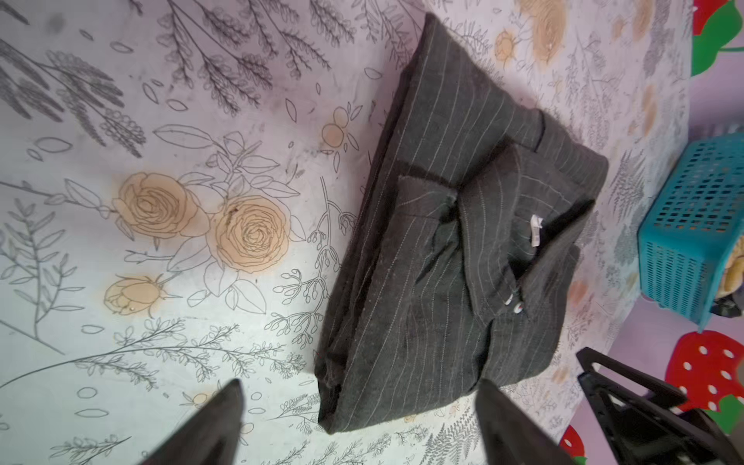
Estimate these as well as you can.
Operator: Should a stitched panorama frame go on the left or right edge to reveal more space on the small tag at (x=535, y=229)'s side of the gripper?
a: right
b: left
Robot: a: right
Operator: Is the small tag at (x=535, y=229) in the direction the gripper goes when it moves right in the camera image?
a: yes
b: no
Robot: a: yes
